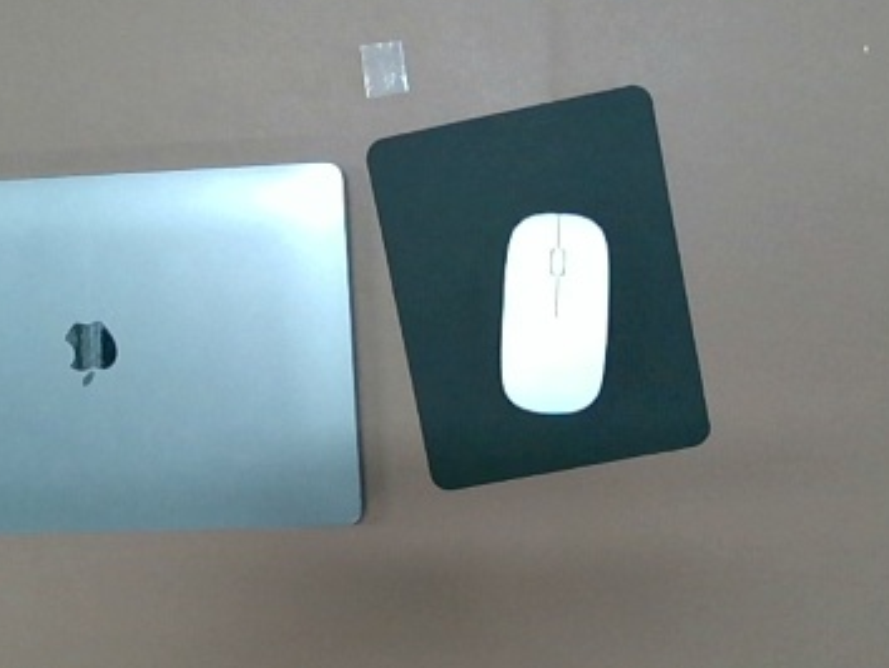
Q: Does the white mouse at [556, 280] measure less than 100 millimetres from side to side?
(A) No
(B) Yes
A: (B)
Q: Longest side of the white mouse at [556, 280] — how long?
(A) 113 millimetres
(B) 76 millimetres
(C) 35 millimetres
(D) 52 millimetres
A: (A)
Q: Find the real distance, not the image one, between the white mouse at [556, 280] and the silver laptop at [114, 350].
(A) 260 millimetres
(B) 986 millimetres
(C) 1923 millimetres
(D) 506 millimetres
A: (A)
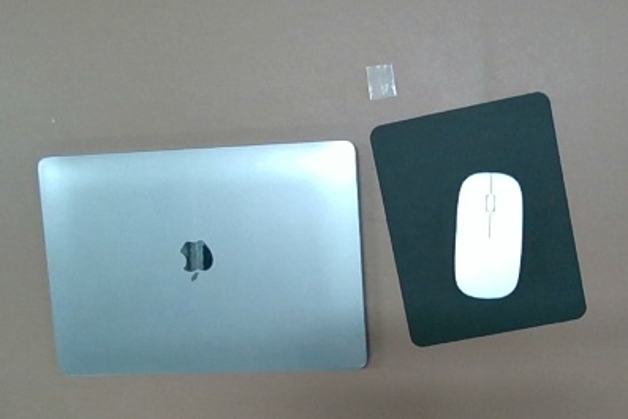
Q: Does the silver laptop at [200, 261] measure less than 500 millimetres from side to side?
(A) No
(B) Yes
A: (B)
Q: Longest side of the silver laptop at [200, 261] — how long?
(A) 301 millimetres
(B) 183 millimetres
(C) 495 millimetres
A: (A)
Q: Find the real distance, not the image one, between the silver laptop at [200, 261] and the white mouse at [489, 211].
(A) 123 millimetres
(B) 271 millimetres
(C) 403 millimetres
(D) 183 millimetres
A: (B)
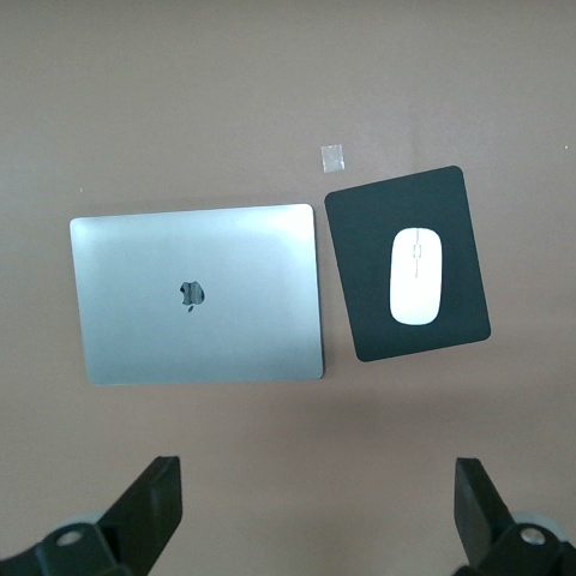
Q: Does the mouse at [418, 249] measure less than 90 millimetres from side to side?
(A) No
(B) Yes
A: (B)
Q: Longest side of the mouse at [418, 249] — how long?
(A) 183 millimetres
(B) 481 millimetres
(C) 113 millimetres
(D) 297 millimetres
A: (C)
Q: Find the real distance, not the image one, between the silver laptop at [202, 294] and the mouse at [418, 249].
(A) 43 millimetres
(B) 144 millimetres
(C) 78 millimetres
(D) 265 millimetres
A: (D)
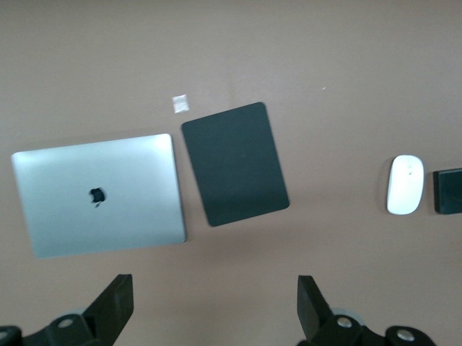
Q: Find the real distance, not the image one, between the white mouse at [408, 172] and the silver laptop at [103, 196].
(A) 569 millimetres
(B) 142 millimetres
(C) 284 millimetres
(D) 1139 millimetres
A: (A)
